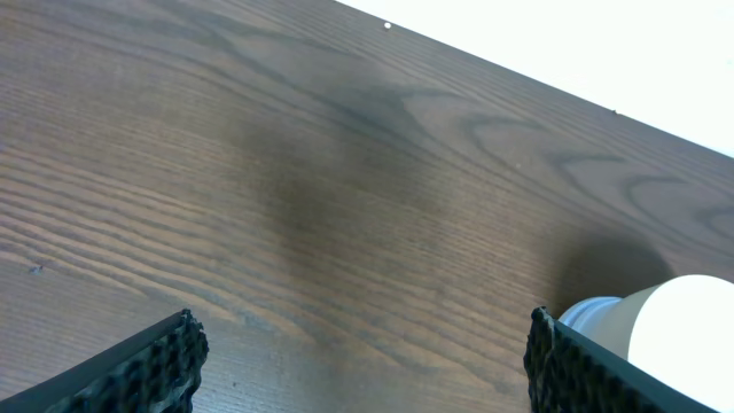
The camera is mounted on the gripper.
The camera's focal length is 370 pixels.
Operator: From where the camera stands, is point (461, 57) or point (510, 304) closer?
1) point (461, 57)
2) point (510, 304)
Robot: 2
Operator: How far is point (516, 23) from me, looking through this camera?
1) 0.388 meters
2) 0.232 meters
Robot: 1
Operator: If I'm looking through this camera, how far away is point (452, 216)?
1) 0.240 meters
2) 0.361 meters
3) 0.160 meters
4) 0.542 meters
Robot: 2
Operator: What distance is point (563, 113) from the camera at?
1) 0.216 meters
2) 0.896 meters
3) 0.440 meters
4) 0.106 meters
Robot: 3
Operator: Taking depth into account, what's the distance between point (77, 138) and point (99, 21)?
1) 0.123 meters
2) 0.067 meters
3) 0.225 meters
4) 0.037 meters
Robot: 1
